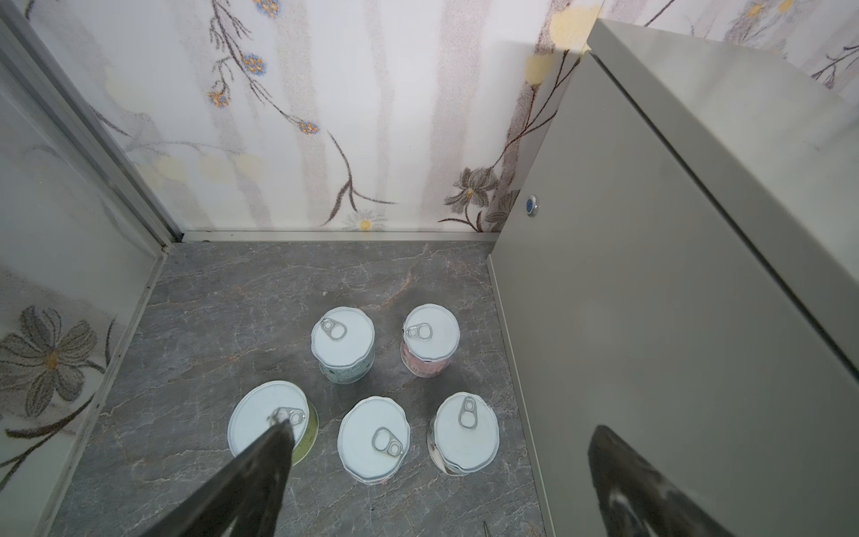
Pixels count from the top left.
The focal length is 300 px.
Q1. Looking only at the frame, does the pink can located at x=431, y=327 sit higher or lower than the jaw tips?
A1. In the frame, the pink can located at x=431, y=327 appears higher than the jaw tips.

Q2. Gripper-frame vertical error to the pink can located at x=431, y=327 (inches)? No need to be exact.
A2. Shift 6 in down.

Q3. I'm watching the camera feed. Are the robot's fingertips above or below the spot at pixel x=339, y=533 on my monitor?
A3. In the photo, the robot's fingertips are above the spot at pixel x=339, y=533.

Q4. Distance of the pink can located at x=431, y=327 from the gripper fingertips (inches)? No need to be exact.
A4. The pink can located at x=431, y=327 is 12 in away.

